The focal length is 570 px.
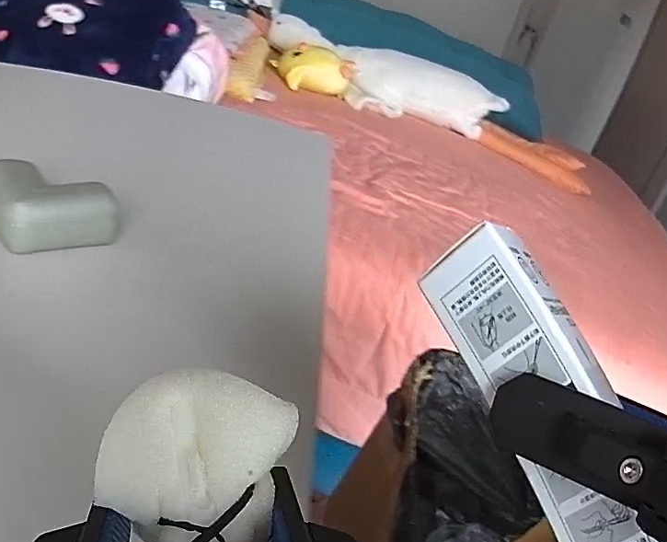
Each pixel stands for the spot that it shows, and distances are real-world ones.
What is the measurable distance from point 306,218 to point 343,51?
1413 mm

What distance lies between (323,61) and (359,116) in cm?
19.5

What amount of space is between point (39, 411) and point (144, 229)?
5.64 inches

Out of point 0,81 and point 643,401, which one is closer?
point 0,81

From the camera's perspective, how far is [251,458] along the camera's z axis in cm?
10.0

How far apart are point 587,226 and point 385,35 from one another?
2.928ft

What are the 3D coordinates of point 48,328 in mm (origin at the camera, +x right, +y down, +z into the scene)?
(-128, 24, 233)

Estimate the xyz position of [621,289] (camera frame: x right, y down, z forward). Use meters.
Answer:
(0.724, 0.017, 1.291)

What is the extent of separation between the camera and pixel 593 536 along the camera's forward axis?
0.382 ft

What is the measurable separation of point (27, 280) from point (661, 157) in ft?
10.094

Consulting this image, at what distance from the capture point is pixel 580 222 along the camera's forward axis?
152.7 cm

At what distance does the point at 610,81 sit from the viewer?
12.675 feet

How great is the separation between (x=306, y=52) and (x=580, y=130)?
10.619ft

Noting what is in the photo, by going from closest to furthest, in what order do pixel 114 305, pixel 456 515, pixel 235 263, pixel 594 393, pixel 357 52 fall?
pixel 594 393, pixel 114 305, pixel 235 263, pixel 456 515, pixel 357 52

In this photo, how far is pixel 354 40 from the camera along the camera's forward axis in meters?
1.776

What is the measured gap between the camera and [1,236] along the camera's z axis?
260 millimetres

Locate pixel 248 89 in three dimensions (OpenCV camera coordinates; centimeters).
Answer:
(-19.1, -45.2, 135.4)

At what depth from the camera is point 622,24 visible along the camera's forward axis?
12.324 feet

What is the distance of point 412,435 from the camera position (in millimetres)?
383

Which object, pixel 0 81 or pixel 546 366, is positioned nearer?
pixel 546 366

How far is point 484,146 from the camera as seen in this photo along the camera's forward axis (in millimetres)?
1721

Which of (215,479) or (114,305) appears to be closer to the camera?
(215,479)

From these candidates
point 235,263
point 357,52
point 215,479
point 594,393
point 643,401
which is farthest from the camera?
point 357,52
